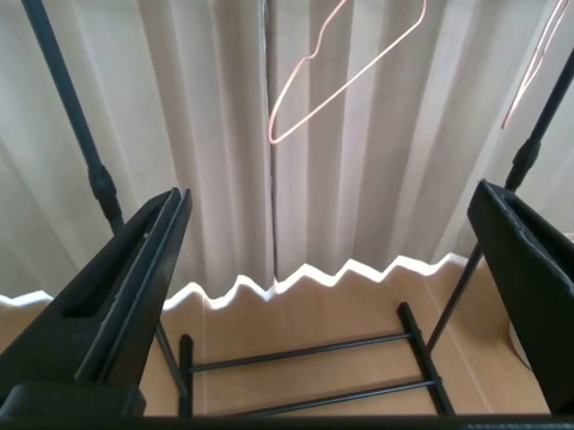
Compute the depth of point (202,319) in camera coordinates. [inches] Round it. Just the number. 54
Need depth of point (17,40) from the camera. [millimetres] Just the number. 774
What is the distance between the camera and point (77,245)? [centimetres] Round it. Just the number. 116
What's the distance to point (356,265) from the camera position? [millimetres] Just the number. 1524
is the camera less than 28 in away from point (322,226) no
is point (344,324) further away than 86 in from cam no
